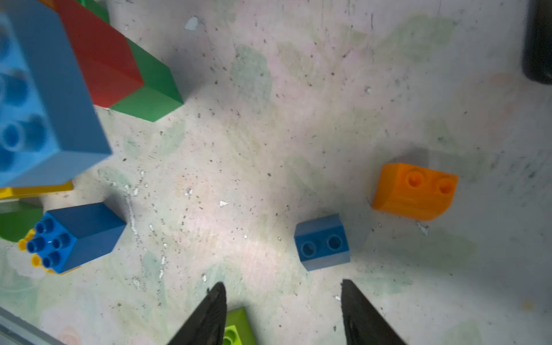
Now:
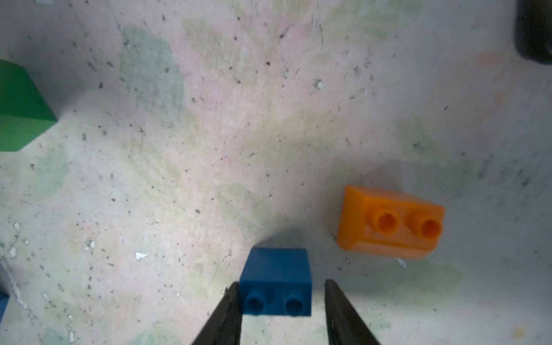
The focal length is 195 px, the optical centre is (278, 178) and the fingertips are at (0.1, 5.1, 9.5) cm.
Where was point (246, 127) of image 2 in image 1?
[312, 117]
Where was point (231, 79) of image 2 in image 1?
[305, 83]
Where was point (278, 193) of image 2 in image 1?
[330, 166]
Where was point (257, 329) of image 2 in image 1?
[303, 272]
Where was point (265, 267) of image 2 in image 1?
[315, 221]
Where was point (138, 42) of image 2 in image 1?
[245, 56]
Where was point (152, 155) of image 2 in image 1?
[243, 131]
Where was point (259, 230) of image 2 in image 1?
[313, 192]
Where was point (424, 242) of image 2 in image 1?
[441, 199]
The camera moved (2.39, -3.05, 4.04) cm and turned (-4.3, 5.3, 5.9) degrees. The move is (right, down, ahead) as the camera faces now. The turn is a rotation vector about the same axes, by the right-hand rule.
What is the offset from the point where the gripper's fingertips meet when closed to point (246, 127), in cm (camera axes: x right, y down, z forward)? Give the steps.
Match in image 1: (312, 117)
Lens distortion: small
Corrected for the turn = (312, 117) rotated by (4.3, -5.3, -5.9) degrees = (287, 99)
Parallax in x = 287 - 246 = 41 px
Pixels from centre = 287 - 278 = 9 px
Depth = (focal length * move right - pixels from centre * move ahead) / parallax = (195 * 2.39 - 9 * 4.04) / 41 = (466.05 - 36.36) / 41 = 429.69 / 41 = 10.5 cm
Right of the camera = (x - centre x) * depth / focal length = (246 - 278) * 10.5 / 195 = -1.7 cm
Down from the camera = (y - centre y) * depth / focal length = (127 - 178) * 10.5 / 195 = -2.7 cm
From the fingertips = (right, down, depth) - fingertips = (-1.7, -2.7, 10.5) - (0.1, 5.1, 9.5) = (-1.8, -7.8, 1.0) cm
Is that point where the fingertips would close? no
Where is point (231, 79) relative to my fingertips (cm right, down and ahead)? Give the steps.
Match in image 1: (305, 83)
Lens distortion: small
Corrected for the turn = (305, 83) rotated by (4.3, -5.3, -5.9) degrees = (277, 63)
Parallax in x = 277 - 231 = 46 px
Pixels from centre = 277 - 278 = -1 px
Depth = (focal length * move right - pixels from centre * move ahead) / parallax = (195 * 2.39 - (-1) * 4.04) / 46 = (466.05 - (-4.04)) / 46 = 470.09 / 46 = 10.2 cm
Right of the camera ~ -2.5 cm
Down from the camera ~ -4.8 cm
From the fingertips = (right, down, depth) - fingertips = (-2.5, -4.8, 10.2) - (0.1, 5.1, 9.5) = (-2.6, -9.9, 0.7) cm
Is that point where the fingertips would close? no
